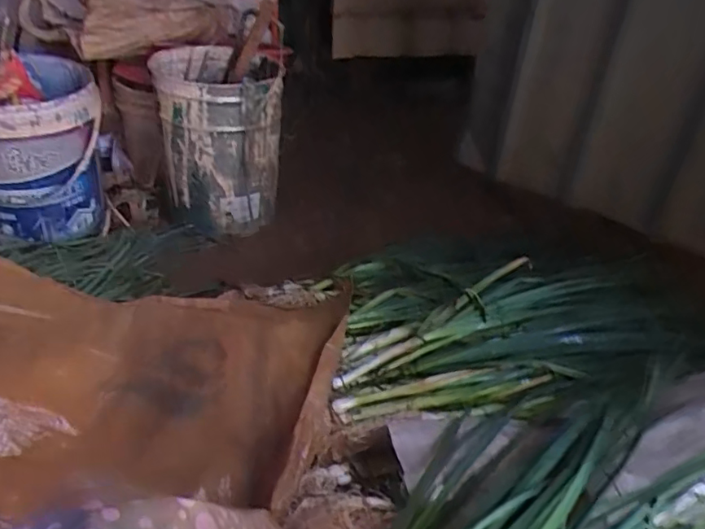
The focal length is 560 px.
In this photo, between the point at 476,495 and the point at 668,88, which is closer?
the point at 476,495

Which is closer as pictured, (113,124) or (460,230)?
(113,124)

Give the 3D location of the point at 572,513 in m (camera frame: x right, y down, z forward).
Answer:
(0.203, 0.230, 0.521)

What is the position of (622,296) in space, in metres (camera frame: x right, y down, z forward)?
(0.441, 0.053, 0.923)

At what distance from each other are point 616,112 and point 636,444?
0.97 m

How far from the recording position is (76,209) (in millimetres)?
1150

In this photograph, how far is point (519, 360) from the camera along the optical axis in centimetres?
82.4

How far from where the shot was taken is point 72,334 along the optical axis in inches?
34.32

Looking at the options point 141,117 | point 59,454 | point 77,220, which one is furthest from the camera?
point 141,117

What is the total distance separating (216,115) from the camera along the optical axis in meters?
1.14

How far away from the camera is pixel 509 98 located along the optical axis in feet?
5.50

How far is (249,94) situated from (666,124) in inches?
36.47

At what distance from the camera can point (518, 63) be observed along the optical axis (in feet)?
5.23

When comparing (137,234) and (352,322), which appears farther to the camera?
(137,234)

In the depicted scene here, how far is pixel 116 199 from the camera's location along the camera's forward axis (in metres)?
1.29

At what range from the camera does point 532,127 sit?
1.59 m

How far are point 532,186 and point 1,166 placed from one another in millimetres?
1279

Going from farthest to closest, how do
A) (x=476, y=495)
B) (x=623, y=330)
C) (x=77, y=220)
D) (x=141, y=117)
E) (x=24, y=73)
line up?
(x=141, y=117) > (x=77, y=220) > (x=24, y=73) > (x=623, y=330) > (x=476, y=495)

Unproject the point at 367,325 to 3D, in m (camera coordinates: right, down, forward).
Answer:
(0.025, 0.099, 0.921)

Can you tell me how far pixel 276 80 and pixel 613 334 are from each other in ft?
2.75

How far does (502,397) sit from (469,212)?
96.6cm

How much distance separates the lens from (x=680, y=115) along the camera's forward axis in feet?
4.09

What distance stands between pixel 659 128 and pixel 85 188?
125.6cm
